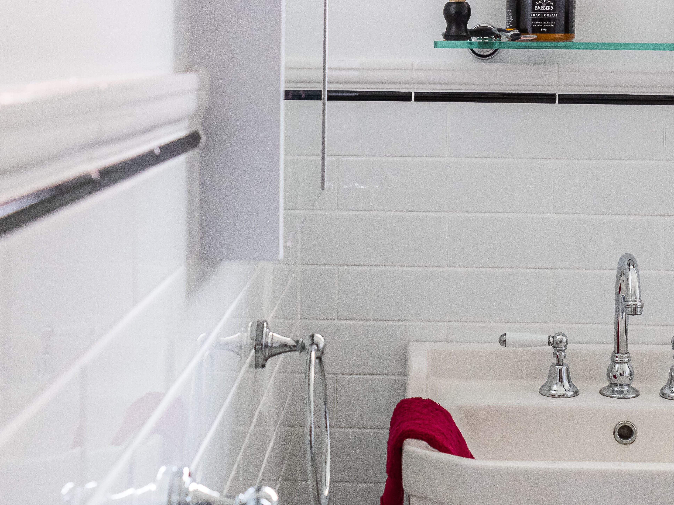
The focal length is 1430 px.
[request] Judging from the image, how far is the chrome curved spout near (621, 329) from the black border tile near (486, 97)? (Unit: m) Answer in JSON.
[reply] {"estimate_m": 0.36}
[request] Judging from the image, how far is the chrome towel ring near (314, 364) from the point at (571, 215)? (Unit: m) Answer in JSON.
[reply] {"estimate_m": 0.56}
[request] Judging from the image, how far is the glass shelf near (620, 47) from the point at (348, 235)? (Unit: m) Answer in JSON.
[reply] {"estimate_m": 0.44}
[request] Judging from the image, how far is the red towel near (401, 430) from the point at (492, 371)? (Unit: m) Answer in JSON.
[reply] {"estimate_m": 0.33}
